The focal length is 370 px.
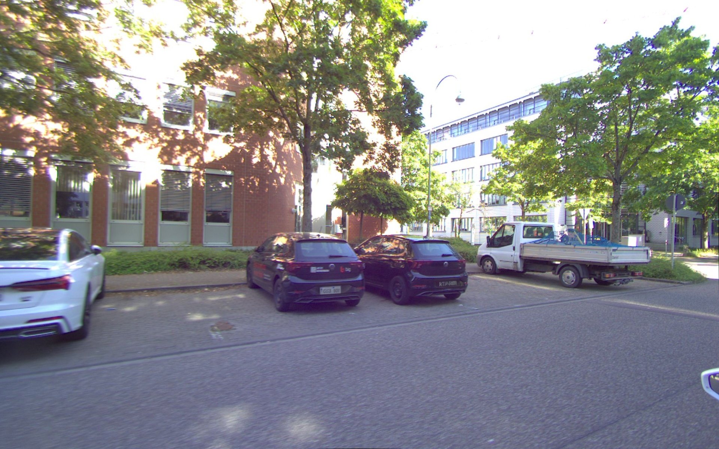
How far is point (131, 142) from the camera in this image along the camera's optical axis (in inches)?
588

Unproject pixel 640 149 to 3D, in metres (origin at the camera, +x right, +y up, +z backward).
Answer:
(12.30, 3.29, -16.31)

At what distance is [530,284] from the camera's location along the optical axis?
35.9 ft

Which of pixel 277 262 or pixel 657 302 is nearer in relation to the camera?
pixel 277 262

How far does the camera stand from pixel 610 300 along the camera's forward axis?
8507mm

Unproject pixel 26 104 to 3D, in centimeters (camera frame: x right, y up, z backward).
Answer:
(-757, 265, -829)

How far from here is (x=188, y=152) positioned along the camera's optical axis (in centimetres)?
1598

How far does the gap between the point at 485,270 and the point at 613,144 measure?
9.00 metres

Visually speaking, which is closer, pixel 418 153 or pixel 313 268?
pixel 313 268

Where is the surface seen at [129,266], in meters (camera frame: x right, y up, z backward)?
(-6.55, -1.08, -10.39)

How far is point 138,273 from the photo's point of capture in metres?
10.0

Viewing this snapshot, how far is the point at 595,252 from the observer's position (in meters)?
10.2

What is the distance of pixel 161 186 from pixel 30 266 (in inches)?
493

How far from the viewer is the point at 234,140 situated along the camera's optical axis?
16998 mm

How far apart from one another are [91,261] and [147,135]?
10747 millimetres

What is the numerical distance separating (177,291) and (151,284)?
643 mm

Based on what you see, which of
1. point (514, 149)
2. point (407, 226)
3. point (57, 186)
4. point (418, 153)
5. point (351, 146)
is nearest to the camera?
point (351, 146)

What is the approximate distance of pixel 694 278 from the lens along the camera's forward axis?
42.7 ft

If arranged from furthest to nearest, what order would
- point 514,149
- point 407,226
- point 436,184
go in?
1. point 407,226
2. point 436,184
3. point 514,149

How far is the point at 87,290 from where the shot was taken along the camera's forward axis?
548 cm

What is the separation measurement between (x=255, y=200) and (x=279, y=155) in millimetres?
2510

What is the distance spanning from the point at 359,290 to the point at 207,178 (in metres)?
12.1

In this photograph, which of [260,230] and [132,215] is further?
[260,230]
